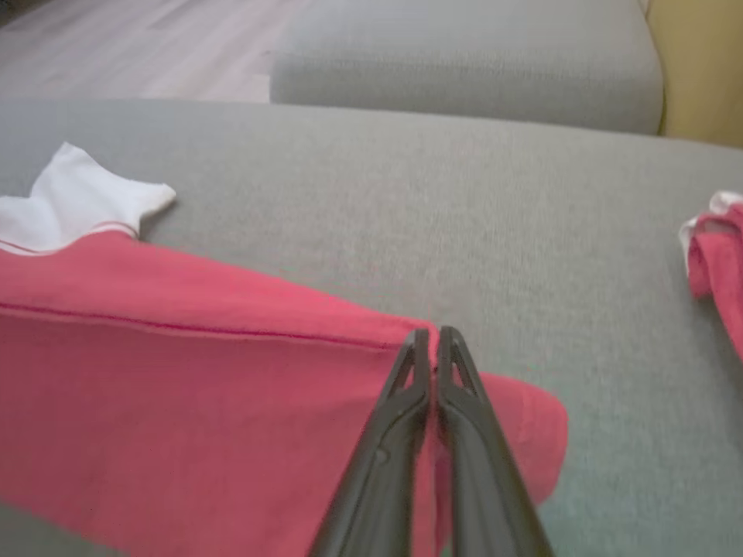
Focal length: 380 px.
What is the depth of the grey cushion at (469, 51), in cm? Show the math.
True size ≈ 51.5 cm
Edge pixels: (281, 36), (659, 68)
Size in the image = √((659 - 281)² + (68 - 36)²) = 379 px
Depth = focal length · true size / size in the image = 380 · 51.5 / 379 = 51.6 cm
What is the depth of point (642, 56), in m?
0.49
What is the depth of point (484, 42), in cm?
48.2
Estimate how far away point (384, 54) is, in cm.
49.0
